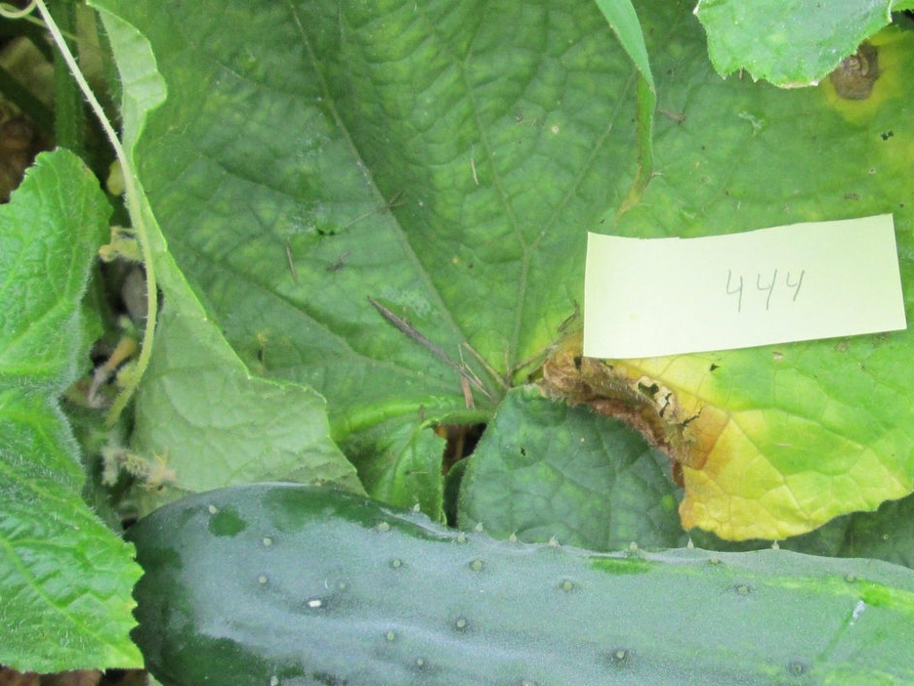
Measured from the camera, the cucumber at pixel <561, 647> is 15.8 inches away.
The camera is separated from the point at <160, 432> by 17.4 inches.
The yellow paper label at pixel <741, 287> lies at roughly 18.0 inches from the camera.
In camera coordinates, the point at <554, 259> has a depth of 18.8 inches.
The point at <511, 156> lies at roughly 18.5 inches from the camera.
Relative to the camera, the point at <617, 617> sits at a depth of 15.9 inches.
